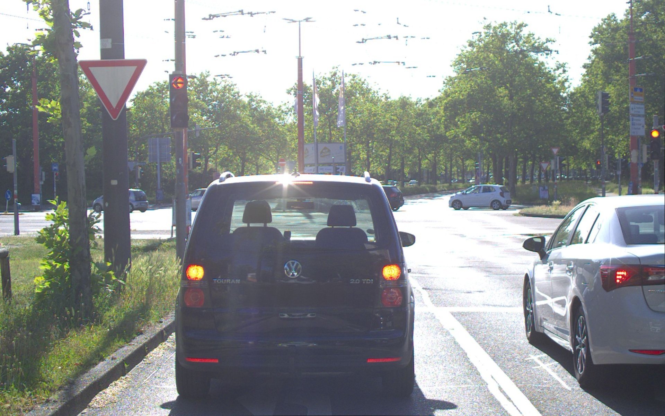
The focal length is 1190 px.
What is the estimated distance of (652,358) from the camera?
8140mm

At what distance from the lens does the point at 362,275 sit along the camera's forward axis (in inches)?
314

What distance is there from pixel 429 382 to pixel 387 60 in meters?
27.8

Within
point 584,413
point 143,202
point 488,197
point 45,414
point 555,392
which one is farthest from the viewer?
point 143,202

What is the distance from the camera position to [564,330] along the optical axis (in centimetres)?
1037

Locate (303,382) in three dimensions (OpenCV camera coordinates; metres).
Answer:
(-0.19, 1.25, 8.34)

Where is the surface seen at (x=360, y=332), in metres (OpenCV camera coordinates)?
(0.21, 0.86, 8.00)

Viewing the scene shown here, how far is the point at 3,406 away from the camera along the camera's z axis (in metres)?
7.55

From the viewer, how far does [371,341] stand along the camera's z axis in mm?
7933

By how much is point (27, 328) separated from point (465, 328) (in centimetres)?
490

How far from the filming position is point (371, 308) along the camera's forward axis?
7980 mm

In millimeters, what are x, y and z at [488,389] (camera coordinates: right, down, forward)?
(1147, 1340, 8623)

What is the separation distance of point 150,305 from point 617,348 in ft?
20.4

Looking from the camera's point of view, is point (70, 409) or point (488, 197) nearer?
point (70, 409)

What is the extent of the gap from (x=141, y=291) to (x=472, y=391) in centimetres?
581

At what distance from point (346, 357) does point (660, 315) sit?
2.20 meters

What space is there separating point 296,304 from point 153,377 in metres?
2.24

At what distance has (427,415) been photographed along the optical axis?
811cm

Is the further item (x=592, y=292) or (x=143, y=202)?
(x=143, y=202)

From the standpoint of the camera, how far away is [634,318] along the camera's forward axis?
324 inches

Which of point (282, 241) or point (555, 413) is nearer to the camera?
point (555, 413)

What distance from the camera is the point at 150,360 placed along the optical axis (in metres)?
10.5

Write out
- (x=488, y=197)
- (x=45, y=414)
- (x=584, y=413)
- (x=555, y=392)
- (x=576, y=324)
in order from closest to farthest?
1. (x=45, y=414)
2. (x=584, y=413)
3. (x=555, y=392)
4. (x=576, y=324)
5. (x=488, y=197)
